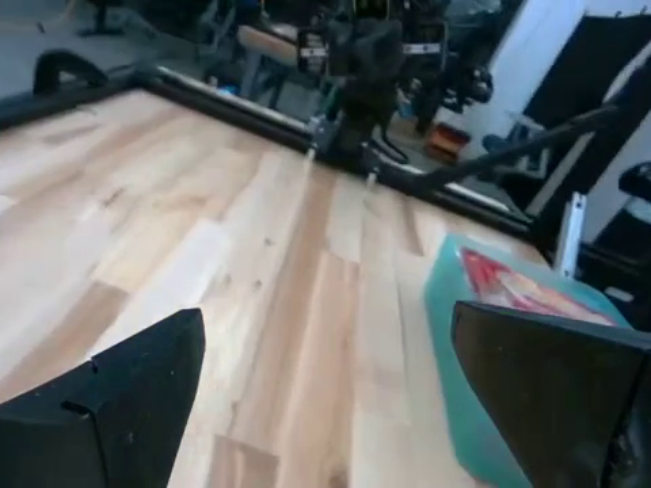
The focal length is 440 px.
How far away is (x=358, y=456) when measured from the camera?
0.278m

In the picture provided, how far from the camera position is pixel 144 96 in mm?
695

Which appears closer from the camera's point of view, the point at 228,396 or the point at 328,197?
the point at 228,396

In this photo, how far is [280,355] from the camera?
0.323 m

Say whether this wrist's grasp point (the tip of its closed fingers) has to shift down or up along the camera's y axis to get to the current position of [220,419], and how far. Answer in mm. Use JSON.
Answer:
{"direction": "down", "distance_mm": 84}

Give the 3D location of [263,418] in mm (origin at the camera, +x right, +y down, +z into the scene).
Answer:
(-39, 108, 269)

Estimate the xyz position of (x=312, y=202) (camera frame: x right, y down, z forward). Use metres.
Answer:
(-0.019, -0.056, 0.593)

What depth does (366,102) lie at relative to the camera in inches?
24.48

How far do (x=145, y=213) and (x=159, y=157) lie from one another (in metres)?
0.142

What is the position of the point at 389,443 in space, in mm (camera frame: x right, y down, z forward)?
(43, 135, 299)

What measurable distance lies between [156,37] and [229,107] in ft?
14.032

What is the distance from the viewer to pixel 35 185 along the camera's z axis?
37.0 cm

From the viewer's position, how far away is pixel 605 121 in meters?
0.690

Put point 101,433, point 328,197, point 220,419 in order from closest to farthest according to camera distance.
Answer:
point 101,433
point 220,419
point 328,197

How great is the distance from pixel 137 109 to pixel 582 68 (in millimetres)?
3693

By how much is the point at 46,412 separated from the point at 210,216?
411 millimetres

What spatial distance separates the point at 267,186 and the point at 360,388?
0.329 metres

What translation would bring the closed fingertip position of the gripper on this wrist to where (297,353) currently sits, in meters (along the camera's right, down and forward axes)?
(-0.022, 0.063, 0.225)

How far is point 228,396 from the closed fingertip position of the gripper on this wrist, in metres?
0.189

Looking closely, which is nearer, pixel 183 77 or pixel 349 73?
pixel 349 73

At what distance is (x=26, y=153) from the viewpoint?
0.405 metres

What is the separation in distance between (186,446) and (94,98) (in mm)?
531

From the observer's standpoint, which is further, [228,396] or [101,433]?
[228,396]

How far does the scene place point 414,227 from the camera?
0.675 m

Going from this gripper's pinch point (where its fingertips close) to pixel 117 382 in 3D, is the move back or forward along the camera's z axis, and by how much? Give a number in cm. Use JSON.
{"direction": "back", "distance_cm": 4.6}

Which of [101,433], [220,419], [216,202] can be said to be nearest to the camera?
[101,433]

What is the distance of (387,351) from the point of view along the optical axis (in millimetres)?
385
